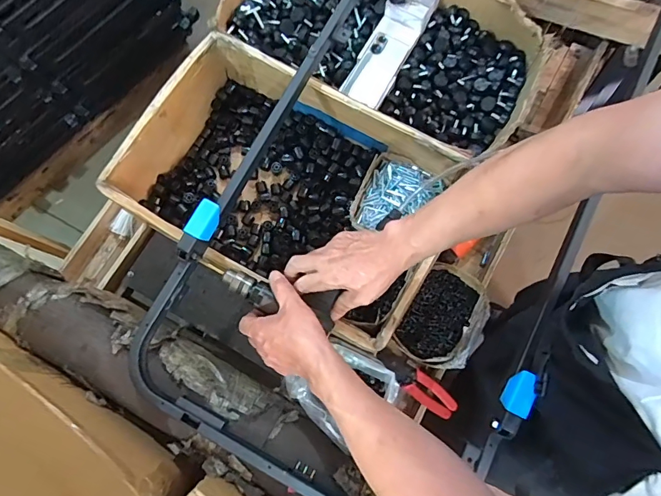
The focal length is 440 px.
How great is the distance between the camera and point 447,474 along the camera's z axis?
432 millimetres

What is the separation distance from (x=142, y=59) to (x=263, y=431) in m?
1.466

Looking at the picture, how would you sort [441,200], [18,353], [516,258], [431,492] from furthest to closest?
[516,258]
[18,353]
[441,200]
[431,492]

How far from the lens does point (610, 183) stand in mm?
420

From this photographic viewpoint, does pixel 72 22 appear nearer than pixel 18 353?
No

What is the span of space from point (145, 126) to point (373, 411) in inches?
22.71

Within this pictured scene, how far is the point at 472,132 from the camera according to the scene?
0.821 meters

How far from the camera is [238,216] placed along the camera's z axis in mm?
848

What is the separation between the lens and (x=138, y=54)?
155.1cm

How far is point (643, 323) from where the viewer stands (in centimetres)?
34.0

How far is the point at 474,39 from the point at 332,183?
0.411 meters

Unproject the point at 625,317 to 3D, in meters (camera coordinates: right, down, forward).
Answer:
(0.242, 0.057, 0.361)

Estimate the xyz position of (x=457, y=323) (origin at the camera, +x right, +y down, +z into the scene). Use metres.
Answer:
(0.225, 0.135, 0.779)

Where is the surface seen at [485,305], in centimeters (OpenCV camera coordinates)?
(27.3, 10.2, 77.3)

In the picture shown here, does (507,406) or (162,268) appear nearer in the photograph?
(507,406)

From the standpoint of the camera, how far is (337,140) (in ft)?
2.782

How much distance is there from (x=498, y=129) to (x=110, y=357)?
0.768 m

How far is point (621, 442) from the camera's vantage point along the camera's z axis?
457 mm

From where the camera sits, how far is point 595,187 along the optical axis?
0.430m

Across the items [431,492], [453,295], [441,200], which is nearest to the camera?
[431,492]

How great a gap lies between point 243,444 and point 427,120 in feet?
2.087

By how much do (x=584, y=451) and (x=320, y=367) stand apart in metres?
0.304
